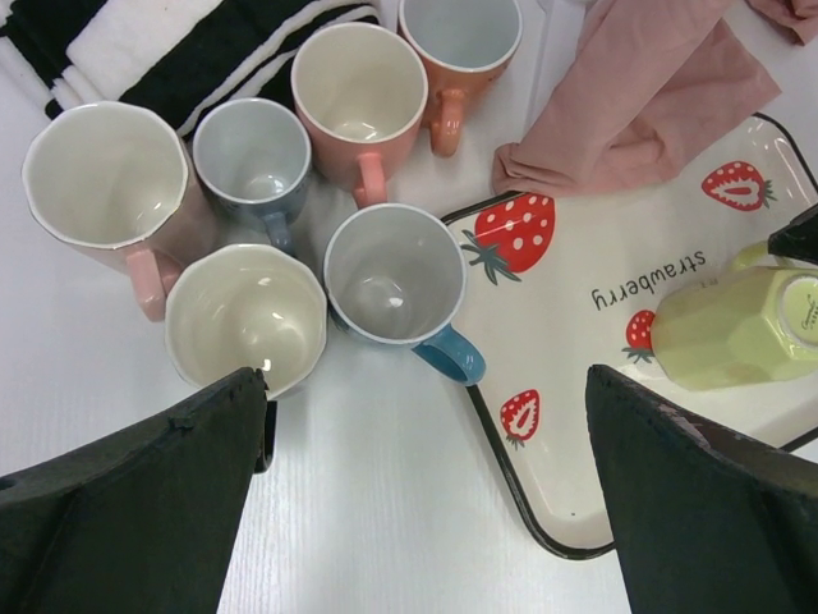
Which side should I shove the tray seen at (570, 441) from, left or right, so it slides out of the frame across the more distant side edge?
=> Right.
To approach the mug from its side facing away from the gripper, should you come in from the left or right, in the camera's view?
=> Right.
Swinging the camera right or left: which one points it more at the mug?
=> Right.
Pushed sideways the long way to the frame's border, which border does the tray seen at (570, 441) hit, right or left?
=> Left.
